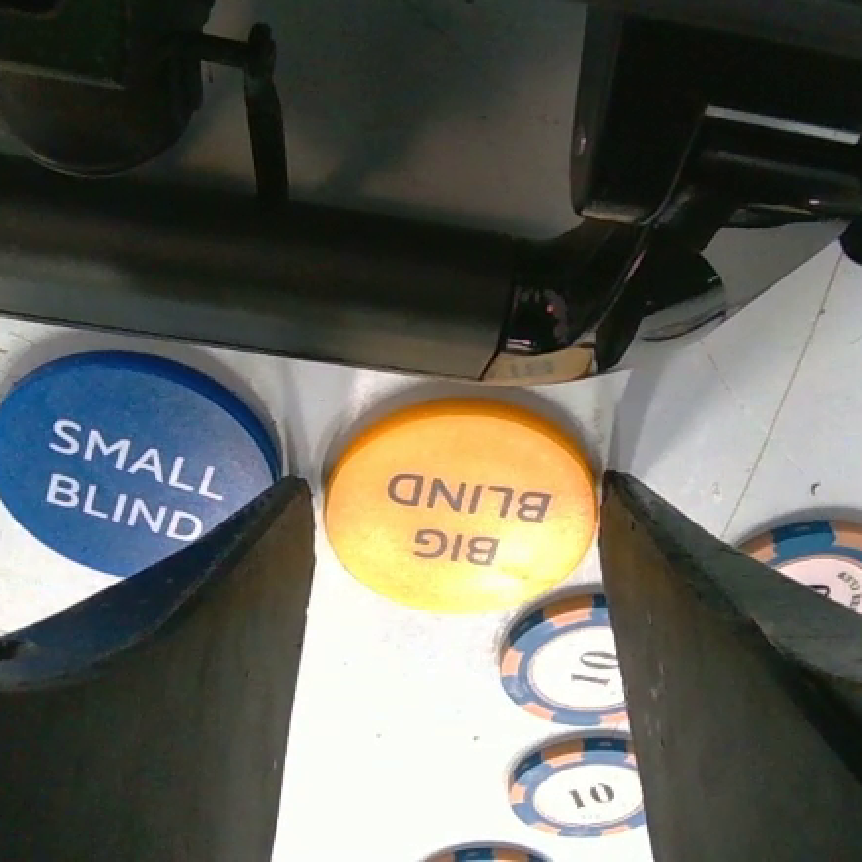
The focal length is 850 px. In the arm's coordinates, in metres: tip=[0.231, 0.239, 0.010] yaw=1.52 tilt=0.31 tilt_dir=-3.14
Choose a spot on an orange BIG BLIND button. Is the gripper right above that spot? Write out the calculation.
Orange BIG BLIND button: pixel (459, 502)
Spot straight below the gripper: (454, 490)
Error right in the image ≈ 0.001 m
Error up in the image ≈ 0.000 m
Image right, in the arm's axes = (cos(yaw), sin(yaw)) = (cos(1.52), sin(1.52)) = (0.051, 0.999)
Image up, in the arm's axes = (-sin(yaw), cos(yaw)) = (-0.999, 0.051)
Move = error right × image right + error up × image up = 0.001 × (0.051, 0.999) + 0.000 × (-0.999, 0.051) = (0.000, 0.001) m
Target = tip + move = (0.231, 0.239) + (0.000, 0.001) = (0.231, 0.240) m
Length of the move = √(0.000² + 0.001²) = 0.001 m
Lined up (within 0.02 m)? 0.001 < 0.02, so yes
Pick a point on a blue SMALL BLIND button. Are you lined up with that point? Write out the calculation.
Blue SMALL BLIND button: pixel (128, 447)
Spot straight below the gripper: (454, 490)
Error right in the image ≈ -0.054 m
Error up in the image ≈ 0.011 m
Image right, in the arm's axes = (cos(yaw), sin(yaw)) = (cos(1.52), sin(1.52)) = (0.051, 0.999)
Image up, in the arm's axes = (-sin(yaw), cos(yaw)) = (-0.999, 0.051)
Move = error right × image right + error up × image up = -0.054 × (0.051, 0.999) + 0.011 × (-0.999, 0.051) = (-0.014, -0.053) m
Target = tip + move = (0.231, 0.239) + (-0.014, -0.053) = (0.217, 0.186) m
Length of the move = √((-0.014)² + (-0.053)²) = 0.055 m
Lined up (within 0.02 m)? 0.055 ≥ 0.02, so no
